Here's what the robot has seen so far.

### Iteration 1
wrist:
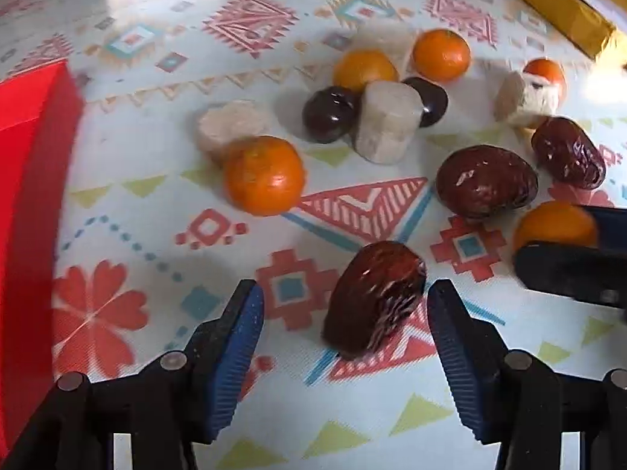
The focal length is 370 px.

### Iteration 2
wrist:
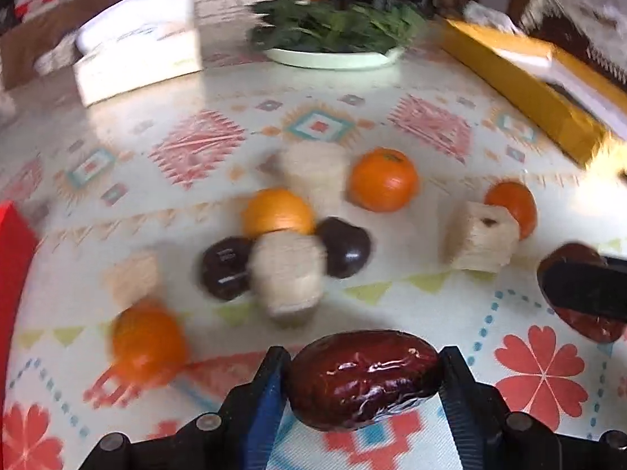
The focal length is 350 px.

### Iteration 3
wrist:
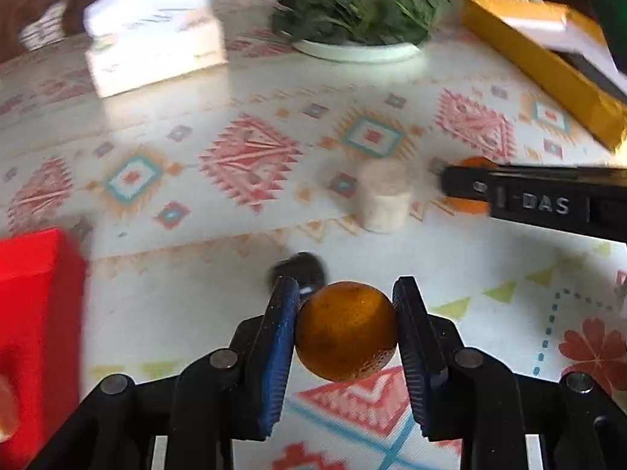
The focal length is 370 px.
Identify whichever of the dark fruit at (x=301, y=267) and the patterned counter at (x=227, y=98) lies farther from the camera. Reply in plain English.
The patterned counter.
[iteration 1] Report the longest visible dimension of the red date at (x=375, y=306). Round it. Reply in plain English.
That's around 4 cm.
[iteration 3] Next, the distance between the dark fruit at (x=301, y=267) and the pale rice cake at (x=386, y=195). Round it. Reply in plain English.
Best guess: 6 cm.
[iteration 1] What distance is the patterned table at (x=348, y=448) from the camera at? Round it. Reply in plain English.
Estimated at 11 cm.
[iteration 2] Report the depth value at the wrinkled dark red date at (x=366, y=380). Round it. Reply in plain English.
The depth is 10 cm.
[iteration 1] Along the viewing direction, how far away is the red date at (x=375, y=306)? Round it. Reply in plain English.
The depth is 11 cm.
